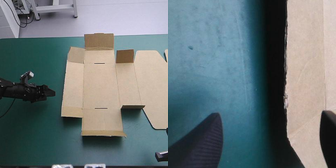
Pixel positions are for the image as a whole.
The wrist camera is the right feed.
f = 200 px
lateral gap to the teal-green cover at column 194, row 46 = 5.9 centimeters to the left.
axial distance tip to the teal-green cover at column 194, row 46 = 5.4 centimeters.
